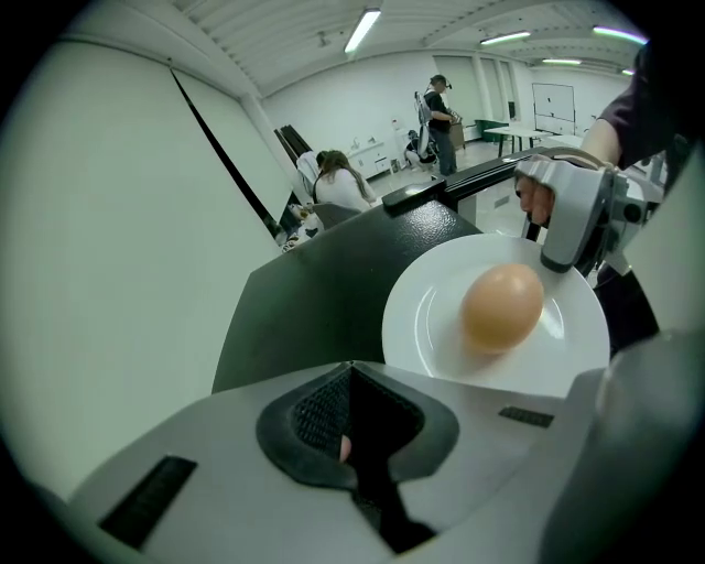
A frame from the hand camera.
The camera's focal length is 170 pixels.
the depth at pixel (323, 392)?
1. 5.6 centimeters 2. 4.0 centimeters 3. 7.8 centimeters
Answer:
3. 7.8 centimeters
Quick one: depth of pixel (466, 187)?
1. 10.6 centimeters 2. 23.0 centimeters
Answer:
2. 23.0 centimeters
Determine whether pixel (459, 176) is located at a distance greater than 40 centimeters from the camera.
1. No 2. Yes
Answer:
1. No
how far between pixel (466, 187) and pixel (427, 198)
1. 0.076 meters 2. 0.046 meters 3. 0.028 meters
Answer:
1. 0.076 meters
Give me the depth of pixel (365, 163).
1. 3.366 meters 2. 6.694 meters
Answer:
1. 3.366 meters
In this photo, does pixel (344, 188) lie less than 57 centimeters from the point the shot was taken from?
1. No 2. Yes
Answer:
1. No
